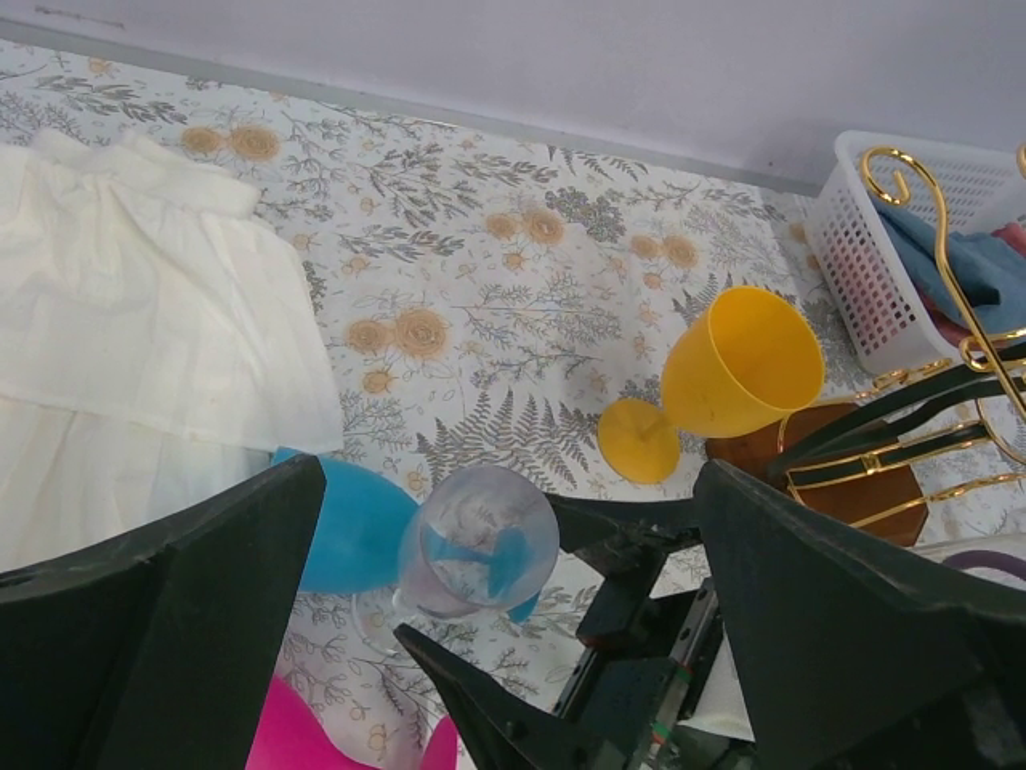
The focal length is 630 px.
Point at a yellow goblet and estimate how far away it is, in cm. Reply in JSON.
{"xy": [763, 384], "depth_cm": 41.3}
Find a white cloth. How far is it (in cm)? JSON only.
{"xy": [165, 360], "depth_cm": 37.9}
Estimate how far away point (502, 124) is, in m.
0.63
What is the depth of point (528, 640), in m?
0.42
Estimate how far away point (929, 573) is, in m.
0.08
